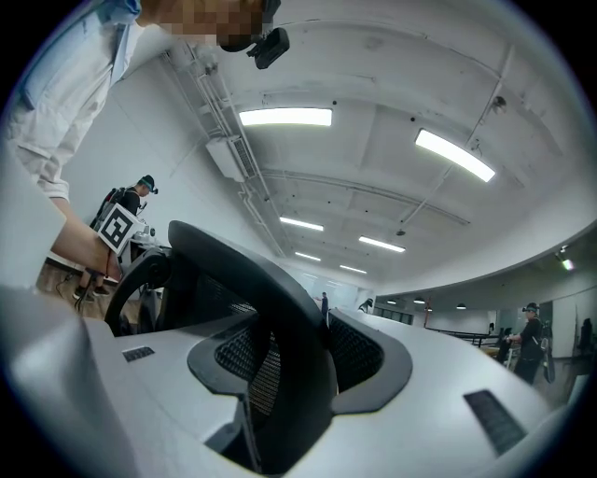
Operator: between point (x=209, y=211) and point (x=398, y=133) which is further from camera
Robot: Point (x=209, y=211) is further away.
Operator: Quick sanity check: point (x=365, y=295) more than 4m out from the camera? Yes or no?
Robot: Yes
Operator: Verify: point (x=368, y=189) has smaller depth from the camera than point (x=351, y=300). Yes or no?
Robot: Yes
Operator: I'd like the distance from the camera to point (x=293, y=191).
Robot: About 3.84m.
